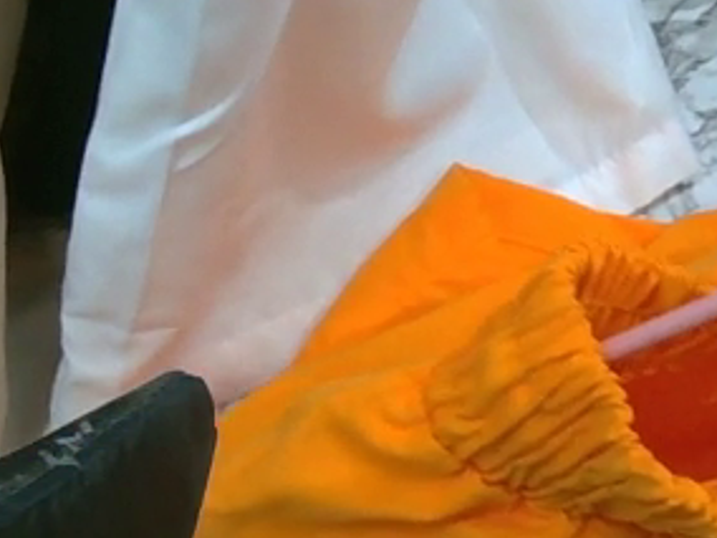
The distance from the camera to the surface at column 84, row 1 is 11 inches.
Going straight from the surface at column 314, row 160 to the surface at column 460, row 147 covers 3 inches.
In the depth comparison of the surface at column 551, row 526 and the surface at column 460, row 147, the closer one is the surface at column 551, row 526.
The camera depth at the surface at column 443, row 256 is 15 inches.
From the surface at column 84, row 1 to the surface at column 443, row 256 it is 6 inches.
